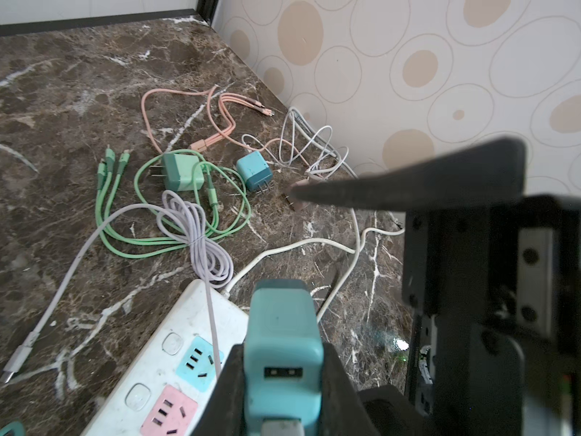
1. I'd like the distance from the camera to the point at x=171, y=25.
45 centimeters
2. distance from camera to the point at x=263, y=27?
54 centimeters
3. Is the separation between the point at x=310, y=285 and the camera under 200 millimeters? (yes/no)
no
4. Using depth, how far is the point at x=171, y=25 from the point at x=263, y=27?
20 centimeters
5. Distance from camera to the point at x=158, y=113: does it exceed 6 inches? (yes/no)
yes
